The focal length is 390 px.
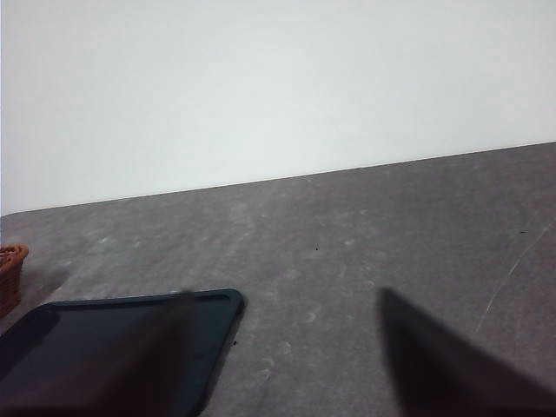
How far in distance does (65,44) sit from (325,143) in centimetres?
52.0

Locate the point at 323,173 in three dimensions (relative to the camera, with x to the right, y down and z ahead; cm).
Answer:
(7.4, -6.6, 75.1)

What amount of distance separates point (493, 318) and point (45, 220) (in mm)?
842

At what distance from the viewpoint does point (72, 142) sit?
82.1cm

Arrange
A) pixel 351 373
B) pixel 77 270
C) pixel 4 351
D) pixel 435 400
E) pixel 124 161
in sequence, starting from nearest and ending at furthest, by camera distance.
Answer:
pixel 435 400, pixel 351 373, pixel 4 351, pixel 77 270, pixel 124 161

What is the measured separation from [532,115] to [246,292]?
0.554 m

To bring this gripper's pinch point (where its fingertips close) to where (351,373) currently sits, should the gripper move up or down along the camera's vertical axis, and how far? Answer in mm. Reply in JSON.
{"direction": "down", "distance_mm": 97}

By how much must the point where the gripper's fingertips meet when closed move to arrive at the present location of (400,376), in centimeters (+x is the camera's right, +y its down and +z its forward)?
(2.9, 1.4, -2.1)

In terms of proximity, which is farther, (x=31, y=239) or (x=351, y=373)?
(x=31, y=239)

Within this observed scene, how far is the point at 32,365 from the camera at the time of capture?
1.248 ft

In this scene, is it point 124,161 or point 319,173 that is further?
point 124,161

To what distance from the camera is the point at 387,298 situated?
115 millimetres

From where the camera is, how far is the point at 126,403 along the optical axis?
3.16 inches

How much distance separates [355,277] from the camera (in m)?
0.414

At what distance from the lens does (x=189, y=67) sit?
0.713m

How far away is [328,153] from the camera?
732 mm

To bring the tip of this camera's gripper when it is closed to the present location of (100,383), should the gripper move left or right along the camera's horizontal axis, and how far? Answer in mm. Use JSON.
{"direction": "left", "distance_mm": 35}

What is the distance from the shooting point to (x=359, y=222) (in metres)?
0.529

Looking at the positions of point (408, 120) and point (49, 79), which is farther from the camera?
point (49, 79)

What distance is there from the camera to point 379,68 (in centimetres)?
65.6

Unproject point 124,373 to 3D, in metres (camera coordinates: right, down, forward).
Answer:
(-0.032, 0.033, 0.079)

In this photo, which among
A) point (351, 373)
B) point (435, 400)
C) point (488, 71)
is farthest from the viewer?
point (488, 71)

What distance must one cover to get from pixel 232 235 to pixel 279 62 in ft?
1.049

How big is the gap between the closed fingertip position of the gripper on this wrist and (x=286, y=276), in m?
0.323

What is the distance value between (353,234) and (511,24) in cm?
41.5

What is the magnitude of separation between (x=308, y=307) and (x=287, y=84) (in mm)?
444

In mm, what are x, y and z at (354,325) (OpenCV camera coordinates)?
(62, 105, 348)
